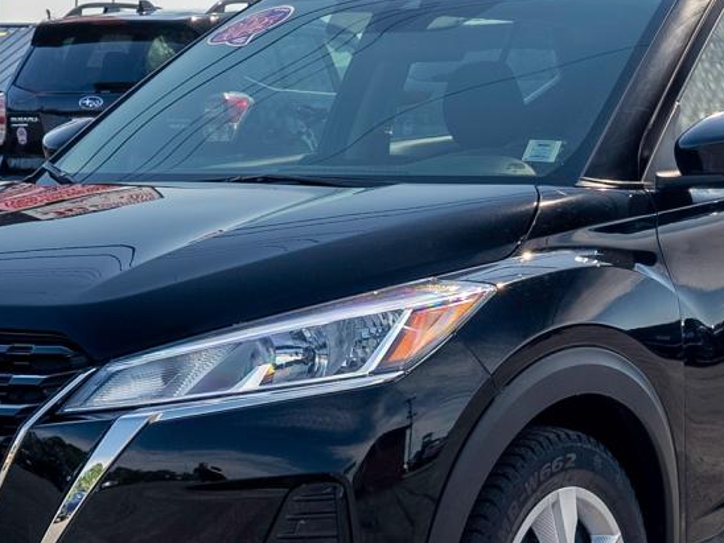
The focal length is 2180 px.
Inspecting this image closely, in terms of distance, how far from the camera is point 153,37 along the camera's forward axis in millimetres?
16469

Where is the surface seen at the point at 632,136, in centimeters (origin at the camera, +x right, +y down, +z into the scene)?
(59, -29, 476)

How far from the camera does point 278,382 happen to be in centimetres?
389

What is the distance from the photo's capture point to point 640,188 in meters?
4.67

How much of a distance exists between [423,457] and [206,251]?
60cm

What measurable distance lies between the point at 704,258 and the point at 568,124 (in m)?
0.42

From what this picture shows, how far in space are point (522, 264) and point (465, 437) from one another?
45cm

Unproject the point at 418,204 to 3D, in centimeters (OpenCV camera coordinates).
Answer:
(11, -14, 442)

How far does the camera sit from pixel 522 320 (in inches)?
165

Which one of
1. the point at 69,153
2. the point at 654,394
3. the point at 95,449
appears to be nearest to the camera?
the point at 95,449

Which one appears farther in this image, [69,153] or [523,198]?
[69,153]

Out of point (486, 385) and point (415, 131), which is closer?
point (486, 385)

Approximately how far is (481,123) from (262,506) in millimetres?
1422

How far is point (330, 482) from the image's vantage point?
3842mm

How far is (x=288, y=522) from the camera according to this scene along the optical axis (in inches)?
151

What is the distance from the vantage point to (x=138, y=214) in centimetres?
455

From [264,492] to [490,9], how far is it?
187 centimetres

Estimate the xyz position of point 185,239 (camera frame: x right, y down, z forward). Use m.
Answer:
(-0.34, -0.06, 4.26)

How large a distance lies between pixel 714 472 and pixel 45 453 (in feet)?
5.28

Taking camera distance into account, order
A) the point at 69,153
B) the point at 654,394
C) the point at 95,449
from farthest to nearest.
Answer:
the point at 69,153 > the point at 654,394 > the point at 95,449

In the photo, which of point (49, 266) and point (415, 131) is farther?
point (415, 131)

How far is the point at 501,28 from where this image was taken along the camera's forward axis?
17.1 ft

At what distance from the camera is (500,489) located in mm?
4106
